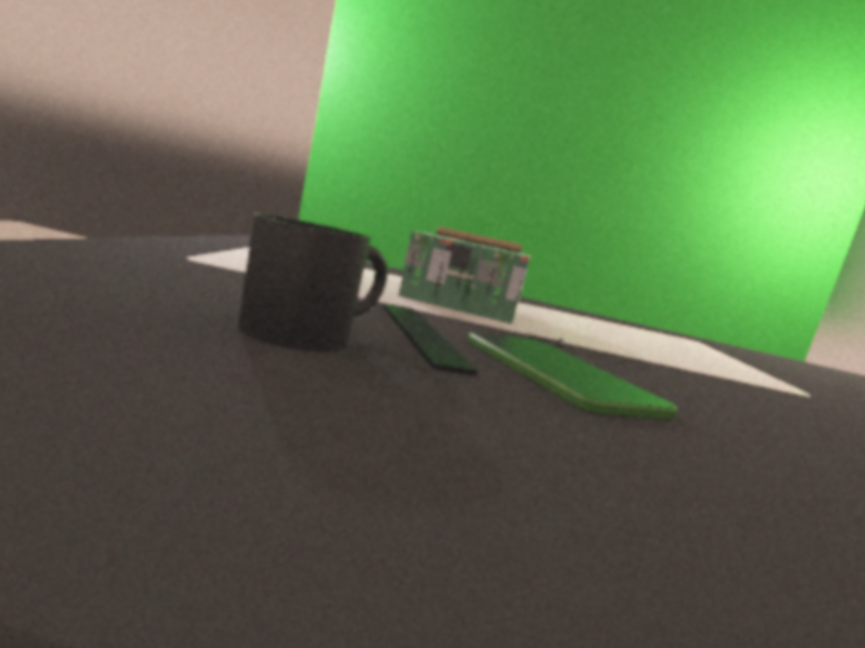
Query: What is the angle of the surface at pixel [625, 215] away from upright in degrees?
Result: 0
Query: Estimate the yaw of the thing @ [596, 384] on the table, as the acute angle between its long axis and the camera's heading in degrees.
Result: 27
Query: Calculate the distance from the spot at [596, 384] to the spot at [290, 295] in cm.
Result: 19.7
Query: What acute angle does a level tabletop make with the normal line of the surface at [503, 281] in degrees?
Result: 0
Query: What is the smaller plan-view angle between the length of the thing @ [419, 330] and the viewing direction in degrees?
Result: 16
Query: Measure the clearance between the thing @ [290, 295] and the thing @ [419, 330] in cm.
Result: 3.4
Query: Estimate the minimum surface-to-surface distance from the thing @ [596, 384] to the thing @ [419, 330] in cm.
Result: 2.4
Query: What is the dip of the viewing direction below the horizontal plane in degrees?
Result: 10
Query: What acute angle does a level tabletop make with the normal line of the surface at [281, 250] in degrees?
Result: 1
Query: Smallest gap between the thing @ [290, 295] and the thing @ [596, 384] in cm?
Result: 8.5
